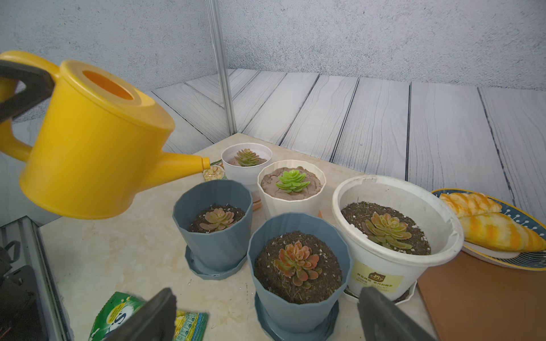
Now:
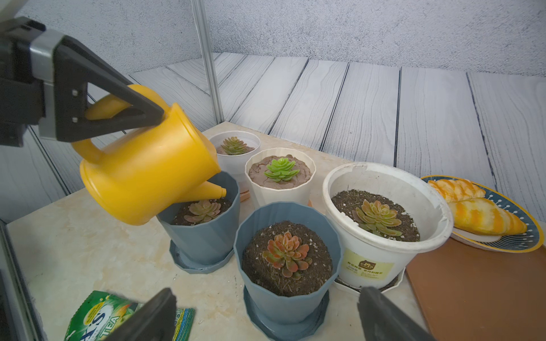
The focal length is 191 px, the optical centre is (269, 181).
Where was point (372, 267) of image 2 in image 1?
[382, 279]
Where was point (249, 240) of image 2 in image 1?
[261, 249]
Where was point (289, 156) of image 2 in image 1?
[300, 168]
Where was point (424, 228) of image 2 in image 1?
[434, 242]
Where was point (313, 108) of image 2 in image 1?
[323, 120]
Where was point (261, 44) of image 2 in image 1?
[274, 61]
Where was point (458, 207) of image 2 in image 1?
[472, 222]
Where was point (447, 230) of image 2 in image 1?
[457, 245]
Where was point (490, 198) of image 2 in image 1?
[508, 213]
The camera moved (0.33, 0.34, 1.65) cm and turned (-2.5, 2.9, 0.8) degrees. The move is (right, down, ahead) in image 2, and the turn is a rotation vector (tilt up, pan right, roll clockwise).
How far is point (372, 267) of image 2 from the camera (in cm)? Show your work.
In image 1: (382, 279)
Lens distortion: small, but non-square pixels can throw off triangulation
Estimated depth ≈ 26.4 cm
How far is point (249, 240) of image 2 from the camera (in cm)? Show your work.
In image 1: (261, 249)
Lens distortion: small
With the camera's turn undone = (261, 249) rotated by (2.5, -2.9, -0.8) degrees = (252, 240)
Disparity in x = 252 - 249 = 3 px, too small to triangulate
Estimated depth ≈ 28.7 cm
